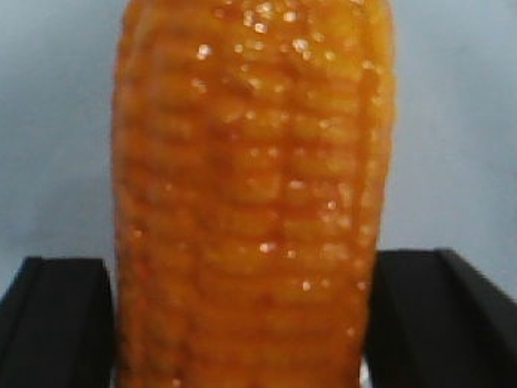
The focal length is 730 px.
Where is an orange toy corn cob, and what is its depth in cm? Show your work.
Location: (253, 101)
Endpoints: (115, 196), (382, 196)
Span in pixels = 382 - 115 = 267 px
Real span: about 3.7 cm
Distance from the camera = focal length * real span / span in pixels = 730 * 3.7 / 267 = 10.1 cm
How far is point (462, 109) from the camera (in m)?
0.14
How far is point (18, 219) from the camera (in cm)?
14.1
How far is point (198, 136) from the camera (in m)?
0.10
